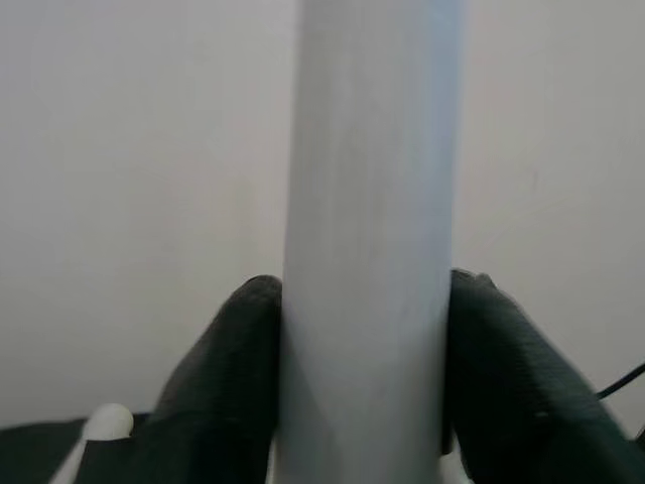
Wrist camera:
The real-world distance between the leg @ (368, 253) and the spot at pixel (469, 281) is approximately 0.9 inches.
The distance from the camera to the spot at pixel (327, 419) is 2.9 inches.
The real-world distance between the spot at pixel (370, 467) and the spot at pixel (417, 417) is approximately 0.5 inches.
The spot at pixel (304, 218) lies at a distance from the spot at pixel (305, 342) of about 0.9 inches.
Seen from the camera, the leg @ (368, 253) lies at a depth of 2.8 inches.
